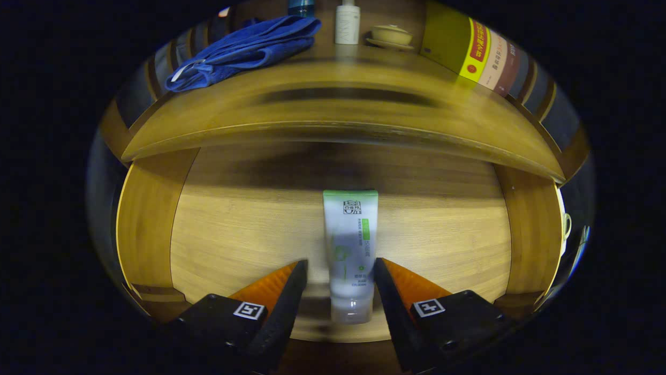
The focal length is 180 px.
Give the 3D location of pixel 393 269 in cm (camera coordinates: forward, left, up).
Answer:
(11.5, -4.6, -7.2)

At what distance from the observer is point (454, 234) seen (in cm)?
15.2

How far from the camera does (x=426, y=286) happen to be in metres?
0.083

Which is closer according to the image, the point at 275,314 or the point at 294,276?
the point at 275,314

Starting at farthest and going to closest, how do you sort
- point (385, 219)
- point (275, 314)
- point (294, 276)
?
point (385, 219) → point (294, 276) → point (275, 314)

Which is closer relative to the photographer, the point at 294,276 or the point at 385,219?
the point at 294,276

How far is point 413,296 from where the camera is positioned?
7.4cm

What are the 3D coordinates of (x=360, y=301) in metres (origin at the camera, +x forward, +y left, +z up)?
(0.116, -0.022, -0.109)

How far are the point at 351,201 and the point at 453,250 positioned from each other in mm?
133

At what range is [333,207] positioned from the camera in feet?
0.465

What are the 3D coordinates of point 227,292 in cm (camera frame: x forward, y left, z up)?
(14.6, 13.0, -14.2)

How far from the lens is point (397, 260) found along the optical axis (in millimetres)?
151

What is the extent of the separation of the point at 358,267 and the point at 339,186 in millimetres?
91

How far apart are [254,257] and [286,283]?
76 millimetres

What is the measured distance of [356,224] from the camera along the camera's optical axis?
0.451 feet

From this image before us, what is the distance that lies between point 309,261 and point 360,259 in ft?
0.177

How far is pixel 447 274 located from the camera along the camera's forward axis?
13.9 cm

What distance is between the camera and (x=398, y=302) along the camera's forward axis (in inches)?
2.82

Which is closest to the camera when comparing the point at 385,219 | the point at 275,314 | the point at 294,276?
the point at 275,314

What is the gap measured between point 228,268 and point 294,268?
9.9 centimetres

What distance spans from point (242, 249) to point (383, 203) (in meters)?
0.160

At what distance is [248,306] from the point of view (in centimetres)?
6.1

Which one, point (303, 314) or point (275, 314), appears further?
point (303, 314)
